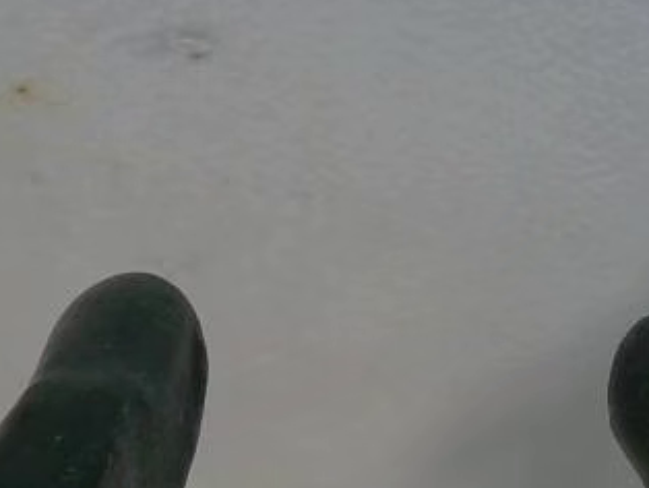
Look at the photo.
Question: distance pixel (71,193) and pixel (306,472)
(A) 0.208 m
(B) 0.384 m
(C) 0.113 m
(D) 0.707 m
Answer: (A)

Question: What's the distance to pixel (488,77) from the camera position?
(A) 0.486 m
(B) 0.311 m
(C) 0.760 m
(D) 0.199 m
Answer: (B)

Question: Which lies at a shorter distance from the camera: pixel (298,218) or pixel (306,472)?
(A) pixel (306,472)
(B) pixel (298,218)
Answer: (B)

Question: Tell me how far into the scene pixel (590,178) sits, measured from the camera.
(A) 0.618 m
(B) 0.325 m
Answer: (B)

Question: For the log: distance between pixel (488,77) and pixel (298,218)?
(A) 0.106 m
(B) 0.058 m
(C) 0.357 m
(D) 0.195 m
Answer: (A)

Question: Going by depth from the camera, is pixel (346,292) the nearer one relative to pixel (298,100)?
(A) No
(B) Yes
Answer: (A)

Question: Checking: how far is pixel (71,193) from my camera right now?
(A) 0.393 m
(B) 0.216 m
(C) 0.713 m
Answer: (A)

